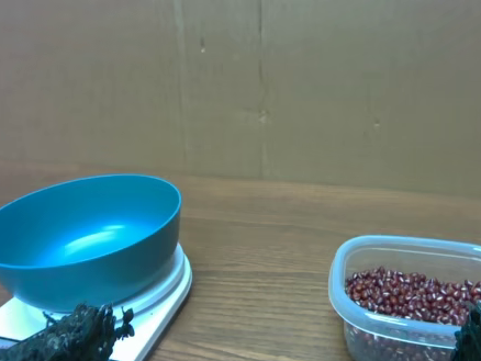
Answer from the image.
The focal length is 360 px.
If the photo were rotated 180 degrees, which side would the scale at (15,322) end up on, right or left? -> right
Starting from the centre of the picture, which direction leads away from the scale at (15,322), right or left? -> right
